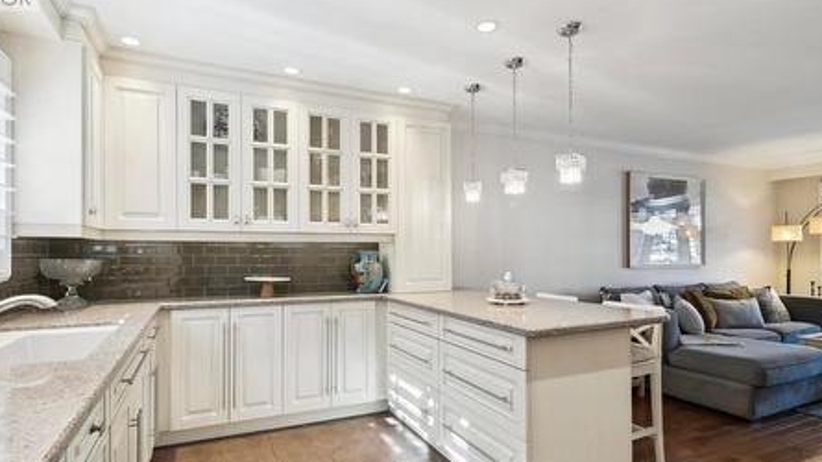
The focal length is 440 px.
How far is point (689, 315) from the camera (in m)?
4.129
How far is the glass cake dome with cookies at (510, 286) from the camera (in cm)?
260.7
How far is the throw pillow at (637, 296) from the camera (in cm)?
406.1
